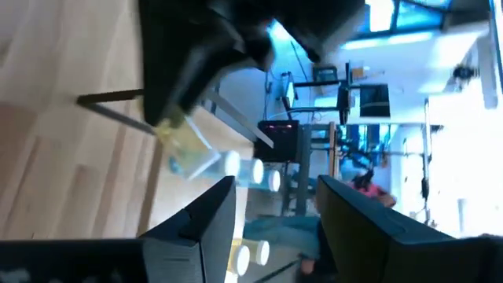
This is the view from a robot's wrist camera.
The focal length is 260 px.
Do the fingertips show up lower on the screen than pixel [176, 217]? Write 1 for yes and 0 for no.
0
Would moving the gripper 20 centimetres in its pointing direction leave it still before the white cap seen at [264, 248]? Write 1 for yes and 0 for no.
0
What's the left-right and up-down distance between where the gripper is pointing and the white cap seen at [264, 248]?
Left by 0.2 centimetres, down by 16.7 centimetres
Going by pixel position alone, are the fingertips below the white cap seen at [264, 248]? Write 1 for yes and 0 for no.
0
